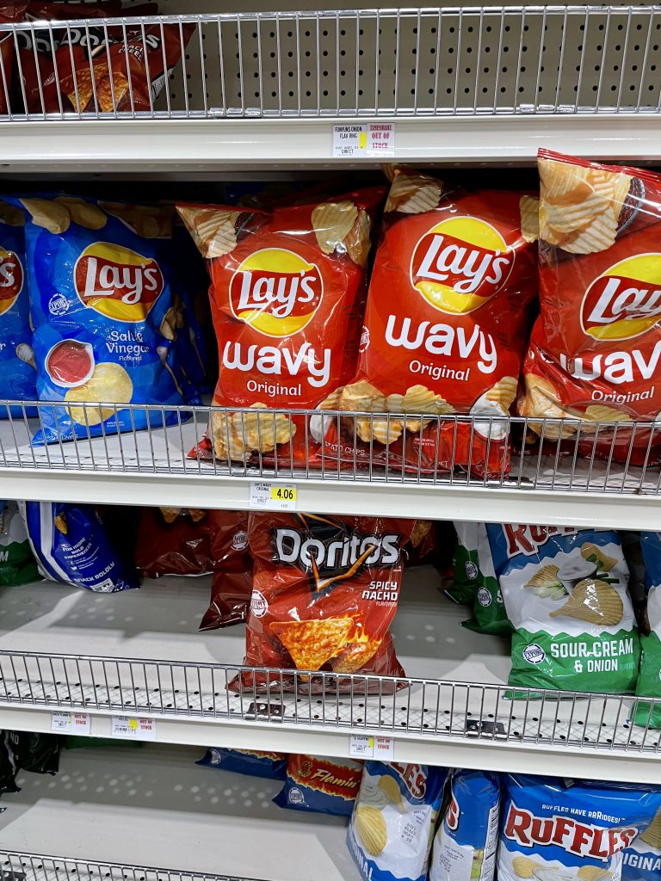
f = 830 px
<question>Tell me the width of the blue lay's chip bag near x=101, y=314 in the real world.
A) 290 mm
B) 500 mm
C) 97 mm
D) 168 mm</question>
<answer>D</answer>
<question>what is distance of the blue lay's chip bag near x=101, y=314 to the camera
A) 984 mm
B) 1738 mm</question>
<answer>A</answer>
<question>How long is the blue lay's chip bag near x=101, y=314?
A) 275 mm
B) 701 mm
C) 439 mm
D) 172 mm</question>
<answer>A</answer>
